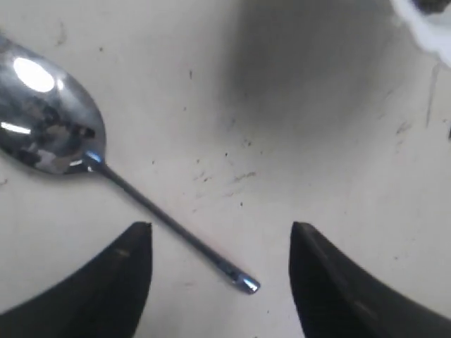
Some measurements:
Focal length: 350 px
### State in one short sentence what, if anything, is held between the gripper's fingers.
The gripper's fingers are not holding anything.

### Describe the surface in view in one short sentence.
It is a pale, whitish surface with dark scuffs and specks.

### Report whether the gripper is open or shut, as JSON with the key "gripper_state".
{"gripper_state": "open"}

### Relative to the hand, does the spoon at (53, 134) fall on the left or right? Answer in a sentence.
With the gripper as reference, the spoon at (53, 134) sits to the left.

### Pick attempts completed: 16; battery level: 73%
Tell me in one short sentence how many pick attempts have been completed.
16 pick attempts have been completed.

